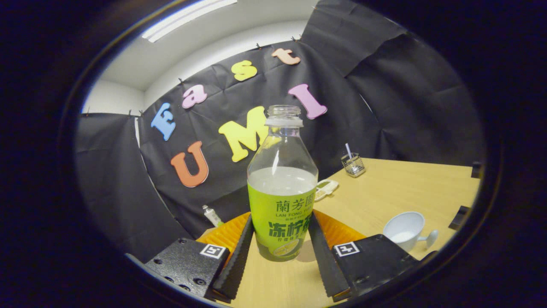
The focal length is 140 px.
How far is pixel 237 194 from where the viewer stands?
0.787m

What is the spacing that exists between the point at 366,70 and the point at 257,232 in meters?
1.085

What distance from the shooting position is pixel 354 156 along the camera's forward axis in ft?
1.868

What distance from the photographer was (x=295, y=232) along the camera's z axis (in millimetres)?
108

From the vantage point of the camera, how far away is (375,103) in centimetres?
71.2

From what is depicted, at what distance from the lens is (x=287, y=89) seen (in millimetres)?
828

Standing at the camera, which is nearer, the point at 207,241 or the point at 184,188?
the point at 207,241

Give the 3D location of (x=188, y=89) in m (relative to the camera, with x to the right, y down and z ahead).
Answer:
(-0.761, -0.661, 0.841)

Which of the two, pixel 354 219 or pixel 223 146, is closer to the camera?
pixel 354 219

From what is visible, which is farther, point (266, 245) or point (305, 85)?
point (305, 85)

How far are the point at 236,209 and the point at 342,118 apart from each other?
0.965 metres

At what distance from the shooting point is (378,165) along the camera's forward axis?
0.544m

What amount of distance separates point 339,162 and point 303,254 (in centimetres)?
67.5

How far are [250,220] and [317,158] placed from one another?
0.736 m

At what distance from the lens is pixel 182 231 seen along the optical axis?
2.168 ft

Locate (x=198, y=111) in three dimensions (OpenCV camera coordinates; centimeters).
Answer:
(-58.0, -37.9, 83.7)

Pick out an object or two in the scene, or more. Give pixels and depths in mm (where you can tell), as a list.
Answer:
- bottle (281, 188): 99 mm
- wooden table (397, 188)
- straw (348, 150)
- white cup (406, 231)
- small tube (212, 215): 557 mm

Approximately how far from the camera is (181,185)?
776mm
